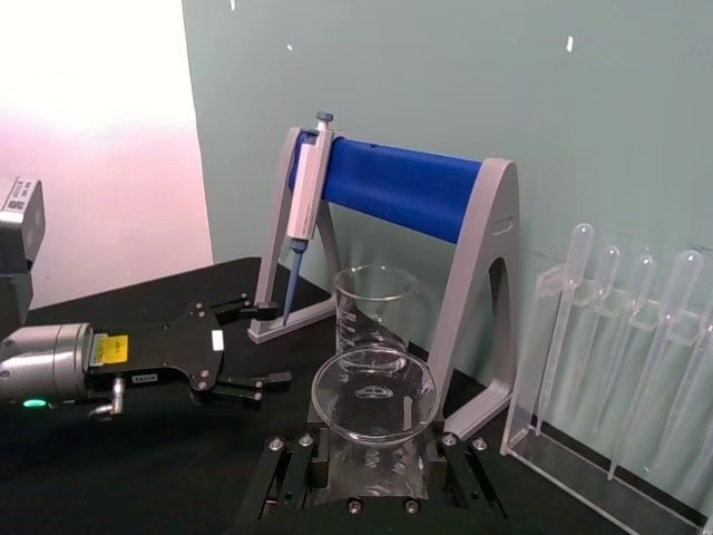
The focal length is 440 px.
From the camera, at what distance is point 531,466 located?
39.9 cm

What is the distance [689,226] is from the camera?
0.324 m

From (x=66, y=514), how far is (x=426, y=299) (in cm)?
41.8

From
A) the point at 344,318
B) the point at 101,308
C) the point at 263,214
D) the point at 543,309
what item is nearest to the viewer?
the point at 543,309

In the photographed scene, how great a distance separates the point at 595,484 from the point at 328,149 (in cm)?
40.5

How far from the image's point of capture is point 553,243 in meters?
0.414

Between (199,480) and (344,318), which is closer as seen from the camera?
(199,480)

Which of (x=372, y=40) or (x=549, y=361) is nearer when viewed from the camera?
(x=549, y=361)

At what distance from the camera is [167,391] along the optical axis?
0.487m

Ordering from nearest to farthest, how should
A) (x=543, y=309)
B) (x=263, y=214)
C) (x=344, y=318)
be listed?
(x=543, y=309)
(x=344, y=318)
(x=263, y=214)

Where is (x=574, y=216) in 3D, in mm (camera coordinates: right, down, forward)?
(197, -46, 390)

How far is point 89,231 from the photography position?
91.1 centimetres

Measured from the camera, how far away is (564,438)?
43.8cm

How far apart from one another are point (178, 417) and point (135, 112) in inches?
27.10

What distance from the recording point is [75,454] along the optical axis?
0.404 m

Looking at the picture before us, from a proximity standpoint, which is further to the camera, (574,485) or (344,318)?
(344,318)

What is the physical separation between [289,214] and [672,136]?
383 millimetres

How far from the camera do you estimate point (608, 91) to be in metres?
0.343

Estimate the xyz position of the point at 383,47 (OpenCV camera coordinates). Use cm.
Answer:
(3.5, -25.8, 51.1)

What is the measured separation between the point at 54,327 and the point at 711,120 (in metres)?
0.490

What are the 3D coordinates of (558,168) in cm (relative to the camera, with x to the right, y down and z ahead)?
(18.3, -8.8, 39.0)

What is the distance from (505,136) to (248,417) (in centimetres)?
38.1

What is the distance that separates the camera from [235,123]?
83.4cm
